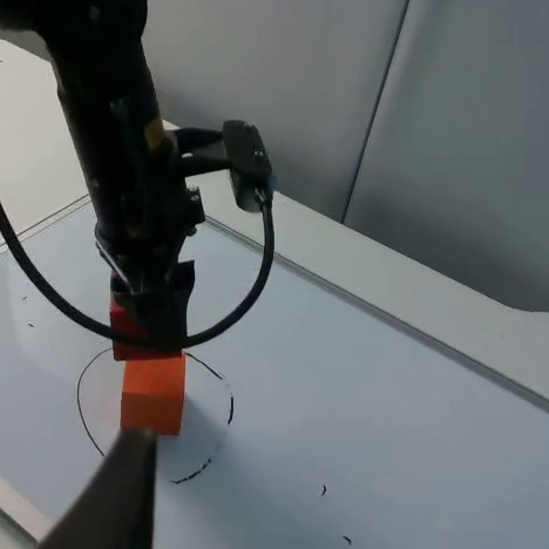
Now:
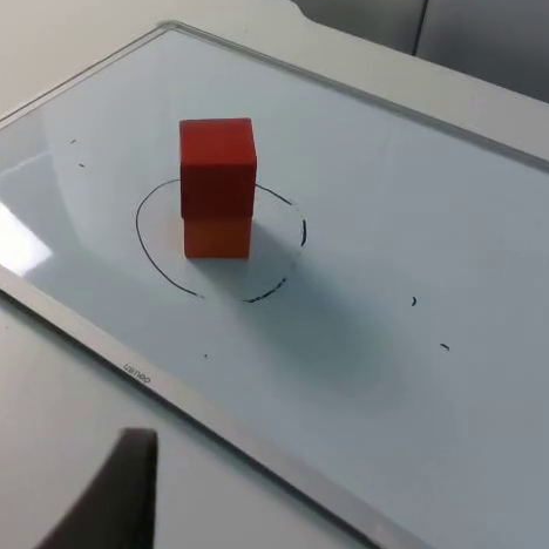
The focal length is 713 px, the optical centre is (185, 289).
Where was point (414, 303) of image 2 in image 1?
[324, 492]
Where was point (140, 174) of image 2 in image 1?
[85, 337]
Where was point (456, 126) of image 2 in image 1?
[374, 305]
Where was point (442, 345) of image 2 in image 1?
[345, 538]
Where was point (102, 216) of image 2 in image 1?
[46, 381]
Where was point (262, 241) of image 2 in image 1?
[192, 417]
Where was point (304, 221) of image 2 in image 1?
[232, 397]
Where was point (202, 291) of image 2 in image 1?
hidden
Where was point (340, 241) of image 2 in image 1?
[263, 421]
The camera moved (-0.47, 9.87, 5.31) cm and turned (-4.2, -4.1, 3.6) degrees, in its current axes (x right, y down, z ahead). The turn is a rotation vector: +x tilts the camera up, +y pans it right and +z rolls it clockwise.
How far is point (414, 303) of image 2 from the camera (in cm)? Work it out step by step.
Same point in image 1: (324, 492)
Lens distortion: small
With the camera's turn undone = (324, 492) rotated by (4.2, 4.1, -3.6) degrees = (386, 429)
Parallax in y = 429 − 303 = 126 px
Pixels from centre = 429 − 289 = 140 px
Depth = (focal length × move down − pixels from centre × move ahead) / parallax = (713 × 9.87 − 140 × 5.31) / 126 = (7037.31 − 743.4) / 126 = 6293.91 / 126 = 50.0 cm
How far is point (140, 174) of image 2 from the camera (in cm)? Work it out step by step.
Same point in image 1: (85, 337)
Lens distortion: small
With the camera's turn undone = (85, 337) rotated by (4.2, 4.1, -3.6) degrees = (138, 289)
Parallax in y = 289 − 174 = 115 px
Pixels from centre = 289 − 289 = 0 px
Depth = (focal length × move down − pixels from centre × move ahead) / parallax = (713 × 9.87 − 0 × 5.31) / 115 = (7037.31 − 0) / 115 = 7037.31 / 115 = 61.2 cm
